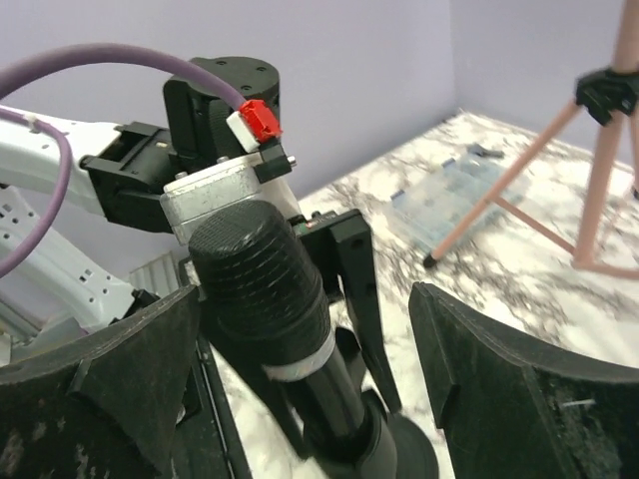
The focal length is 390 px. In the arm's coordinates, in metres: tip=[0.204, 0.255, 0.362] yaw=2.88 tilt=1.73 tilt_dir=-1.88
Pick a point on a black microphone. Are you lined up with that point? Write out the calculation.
Black microphone: pixel (258, 273)
Going straight down, the gripper lands at: (307, 293)
Error right in the image ≈ -0.012 m
Error up in the image ≈ -0.004 m
Image right, in the arm's axes = (cos(yaw), sin(yaw)) = (cos(2.88), sin(2.88)) = (-0.966, 0.259)
Image up, in the arm's axes = (-sin(yaw), cos(yaw)) = (-0.259, -0.966)
Move = error right × image right + error up × image up = -0.012 × (-0.966, 0.259) + (-0.004) × (-0.259, -0.966) = (0.013, 0.001) m
New position = tip + move = (0.204, 0.255) + (0.013, 0.001) = (0.217, 0.256) m
Distance to move = √(0.013² + 0.001²) = 0.013 m
Lined up (within 0.02 m)? 0.013 < 0.02, so yes
